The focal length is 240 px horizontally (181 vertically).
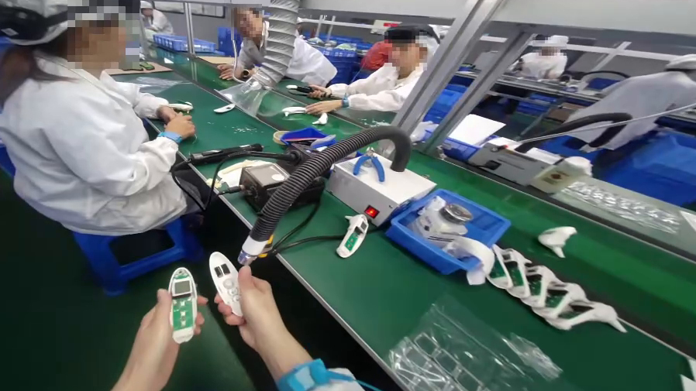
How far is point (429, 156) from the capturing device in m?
0.975

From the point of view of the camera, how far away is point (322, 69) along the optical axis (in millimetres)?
1544

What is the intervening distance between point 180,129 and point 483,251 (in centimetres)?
74.4

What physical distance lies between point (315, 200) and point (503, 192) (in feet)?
2.326

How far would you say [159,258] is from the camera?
33.88 inches

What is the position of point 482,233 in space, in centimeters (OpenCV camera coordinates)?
(26.1, 9.7, 64.3)

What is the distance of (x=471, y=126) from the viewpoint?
1.103 metres

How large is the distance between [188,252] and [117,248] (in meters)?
0.325

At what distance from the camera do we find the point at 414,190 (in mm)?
525

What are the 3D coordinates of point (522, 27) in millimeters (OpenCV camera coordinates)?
(369, -491, 597)

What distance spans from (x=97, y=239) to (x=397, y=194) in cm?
88.5

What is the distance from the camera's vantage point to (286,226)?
1.577 ft

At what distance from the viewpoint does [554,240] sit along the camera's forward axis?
678 millimetres

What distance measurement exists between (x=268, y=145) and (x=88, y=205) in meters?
0.505

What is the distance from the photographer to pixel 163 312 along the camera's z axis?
299 mm

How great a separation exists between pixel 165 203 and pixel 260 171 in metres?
0.415

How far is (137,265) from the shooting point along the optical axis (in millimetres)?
800

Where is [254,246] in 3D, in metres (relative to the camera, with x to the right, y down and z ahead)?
(-0.125, 0.093, 0.321)
